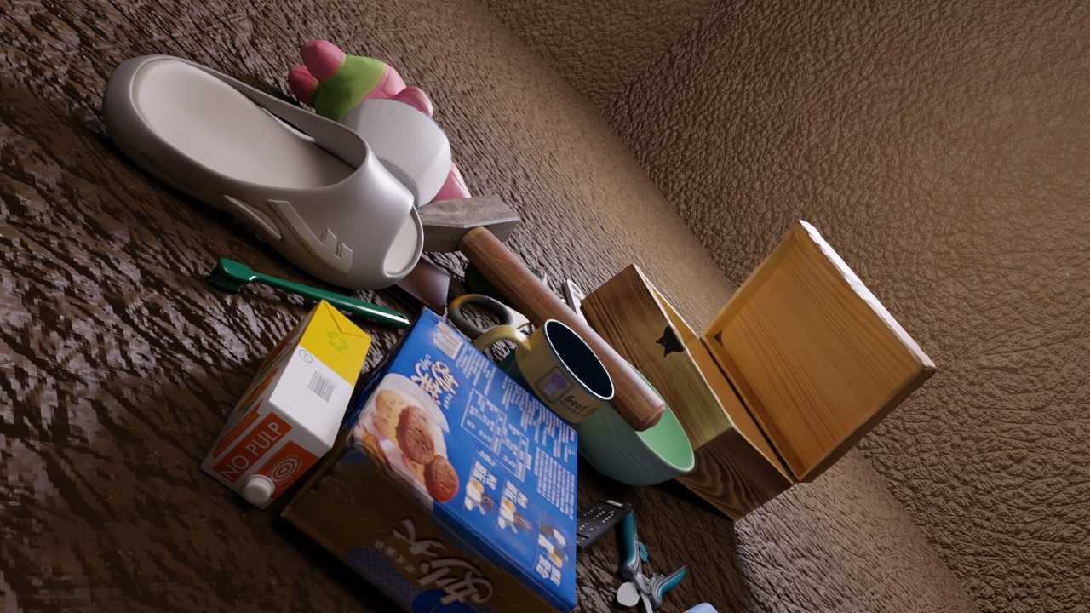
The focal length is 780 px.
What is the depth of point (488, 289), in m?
0.876
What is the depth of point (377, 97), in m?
0.769
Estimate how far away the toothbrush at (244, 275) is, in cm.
58.5
